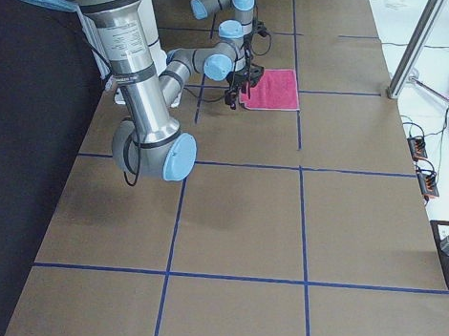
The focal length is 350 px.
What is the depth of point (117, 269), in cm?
102.9
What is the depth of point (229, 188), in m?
1.185
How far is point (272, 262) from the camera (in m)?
1.039
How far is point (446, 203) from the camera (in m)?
1.271
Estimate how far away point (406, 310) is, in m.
0.960
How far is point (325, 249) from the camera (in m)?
1.060
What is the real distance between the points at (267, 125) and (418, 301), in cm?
75.9
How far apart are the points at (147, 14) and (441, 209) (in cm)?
122.9
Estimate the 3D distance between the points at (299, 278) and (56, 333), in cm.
67.0
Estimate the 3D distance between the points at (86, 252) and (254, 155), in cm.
63.4
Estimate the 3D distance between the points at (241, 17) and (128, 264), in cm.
94.9
